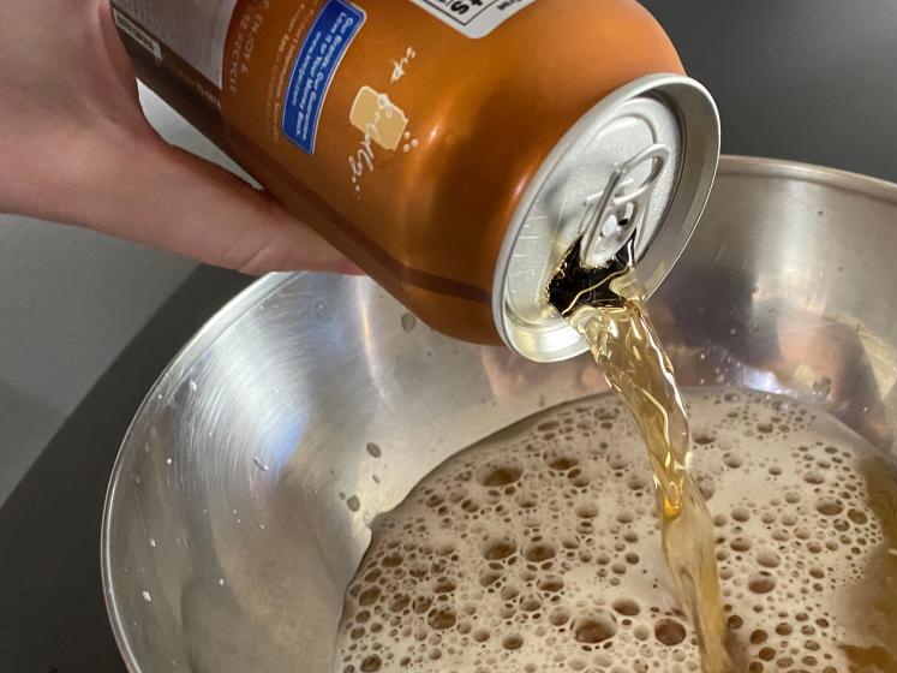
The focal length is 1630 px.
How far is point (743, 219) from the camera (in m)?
0.387
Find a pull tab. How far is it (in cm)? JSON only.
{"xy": [620, 207], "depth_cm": 27.4}
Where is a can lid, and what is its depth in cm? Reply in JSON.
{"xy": [574, 188], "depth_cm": 26.1}
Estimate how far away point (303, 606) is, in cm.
34.2
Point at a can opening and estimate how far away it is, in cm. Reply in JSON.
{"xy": [588, 280], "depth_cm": 28.2}
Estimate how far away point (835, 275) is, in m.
0.387
